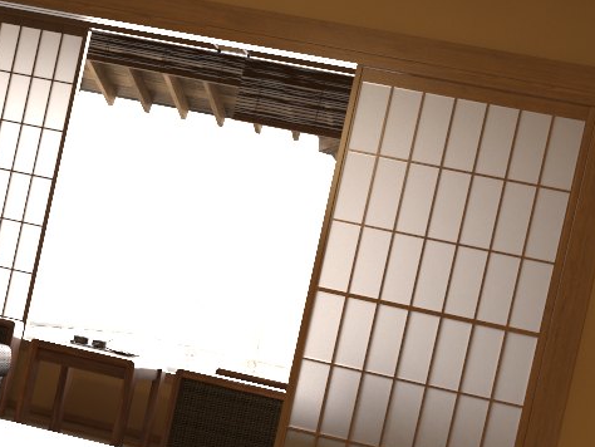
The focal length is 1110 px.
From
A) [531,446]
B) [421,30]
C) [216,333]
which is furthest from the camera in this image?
[216,333]

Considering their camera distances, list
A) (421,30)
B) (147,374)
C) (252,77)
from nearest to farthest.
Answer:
(421,30)
(147,374)
(252,77)

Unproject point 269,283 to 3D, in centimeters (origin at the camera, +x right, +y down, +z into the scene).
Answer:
(-32, 68, 1254)

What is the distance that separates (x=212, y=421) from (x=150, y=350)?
4440 mm

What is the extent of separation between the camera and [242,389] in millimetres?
4950

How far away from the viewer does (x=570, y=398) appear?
437 cm

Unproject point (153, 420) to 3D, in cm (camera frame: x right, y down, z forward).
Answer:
(-75, 102, 573)

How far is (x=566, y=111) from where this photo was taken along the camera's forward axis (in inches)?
179

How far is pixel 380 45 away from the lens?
466cm

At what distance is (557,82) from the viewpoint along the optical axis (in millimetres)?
4520

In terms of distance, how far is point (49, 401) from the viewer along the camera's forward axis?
21.3 feet

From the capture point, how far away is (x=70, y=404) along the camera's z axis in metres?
6.46

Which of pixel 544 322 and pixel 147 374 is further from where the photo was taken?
pixel 147 374

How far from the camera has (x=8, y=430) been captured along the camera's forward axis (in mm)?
3217

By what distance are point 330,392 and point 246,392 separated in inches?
92.6

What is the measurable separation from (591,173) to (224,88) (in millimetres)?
3978

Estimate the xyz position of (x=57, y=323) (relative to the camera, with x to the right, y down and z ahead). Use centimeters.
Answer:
(-217, 90, 1004)

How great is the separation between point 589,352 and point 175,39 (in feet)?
10.8

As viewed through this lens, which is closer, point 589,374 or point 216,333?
point 589,374

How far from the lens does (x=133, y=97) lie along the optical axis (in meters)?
8.48

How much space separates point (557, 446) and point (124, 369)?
2092 mm

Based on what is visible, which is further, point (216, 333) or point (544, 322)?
point (216, 333)

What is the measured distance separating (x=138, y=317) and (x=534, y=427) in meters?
8.86
